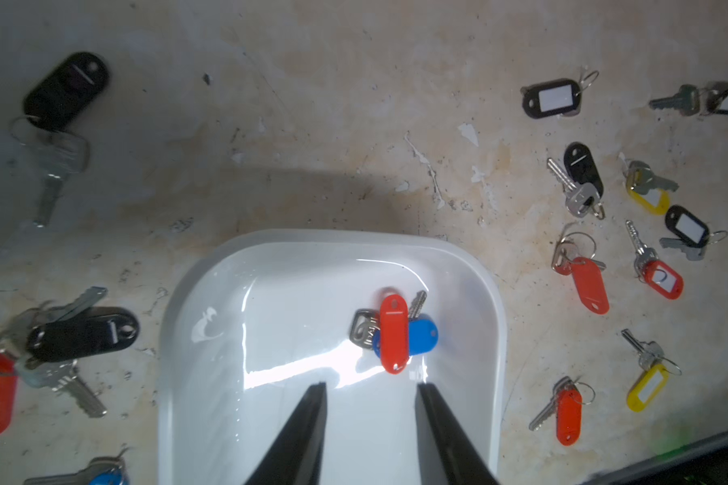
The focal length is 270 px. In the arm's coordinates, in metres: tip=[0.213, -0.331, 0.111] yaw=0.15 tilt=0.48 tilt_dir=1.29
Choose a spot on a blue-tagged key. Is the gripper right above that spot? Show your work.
Blue-tagged key: at (424, 336)
Spot straight below the gripper: (350, 314)
Error right in the image: about 0.052 m
Error up in the image: about -0.015 m
Image right, in the arm's axes = (cos(yaw), sin(yaw)) = (cos(0.15), sin(0.15)) = (0.989, 0.149)
Image up, in the arm's axes = (-sin(yaw), cos(yaw)) = (-0.149, 0.989)
Move = error right * image right + error up * image up = 0.052 * (0.989, 0.149) + (-0.015) * (-0.149, 0.989) = (0.054, -0.007) m
New position = tip + move = (0.213, -0.331) + (0.054, -0.007) = (0.267, -0.338) m
Length of the move = sqrt(0.054^2 + (-0.007)^2) = 0.054 m
Lined up (within 0.02 m)? 0.054 >= 0.02, so no
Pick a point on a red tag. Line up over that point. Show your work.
Red tag: at (394, 324)
Spot straight below the gripper: (350, 314)
Error right in the image: about 0.030 m
Error up in the image: about -0.004 m
Image right, in the arm's axes = (cos(yaw), sin(yaw)) = (cos(0.15), sin(0.15)) = (0.989, 0.149)
Image up, in the arm's axes = (-sin(yaw), cos(yaw)) = (-0.149, 0.989)
Move = error right * image right + error up * image up = 0.030 * (0.989, 0.149) + (-0.004) * (-0.149, 0.989) = (0.030, 0.001) m
New position = tip + move = (0.213, -0.331) + (0.030, 0.001) = (0.243, -0.330) m
Length of the move = sqrt(0.030^2 + 0.001^2) = 0.030 m
Lined up before moving (within 0.02 m)? 0.030 >= 0.02, so no
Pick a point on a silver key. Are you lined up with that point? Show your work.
Silver key: at (583, 192)
Spot straight below the gripper: (350, 314)
Error right in the image: about 0.191 m
Error up in the image: about 0.083 m
Image right, in the arm's axes = (cos(yaw), sin(yaw)) = (cos(0.15), sin(0.15)) = (0.989, 0.149)
Image up, in the arm's axes = (-sin(yaw), cos(yaw)) = (-0.149, 0.989)
Move = error right * image right + error up * image up = 0.191 * (0.989, 0.149) + 0.083 * (-0.149, 0.989) = (0.177, 0.111) m
New position = tip + move = (0.213, -0.331) + (0.177, 0.111) = (0.390, -0.220) m
Length of the move = sqrt(0.177^2 + 0.111^2) = 0.209 m
Lined up (within 0.02 m)? 0.209 >= 0.02, so no
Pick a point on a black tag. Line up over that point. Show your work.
Black tag: at (683, 223)
Spot straight below the gripper: (350, 314)
Error right in the image: about 0.304 m
Error up in the image: about 0.061 m
Image right, in the arm's axes = (cos(yaw), sin(yaw)) = (cos(0.15), sin(0.15)) = (0.989, 0.149)
Image up, in the arm's axes = (-sin(yaw), cos(yaw)) = (-0.149, 0.989)
Move = error right * image right + error up * image up = 0.304 * (0.989, 0.149) + 0.061 * (-0.149, 0.989) = (0.292, 0.106) m
New position = tip + move = (0.213, -0.331) + (0.292, 0.106) = (0.505, -0.225) m
Length of the move = sqrt(0.292^2 + 0.106^2) = 0.311 m
Lined up before moving (within 0.02 m)? 0.311 >= 0.02, so no
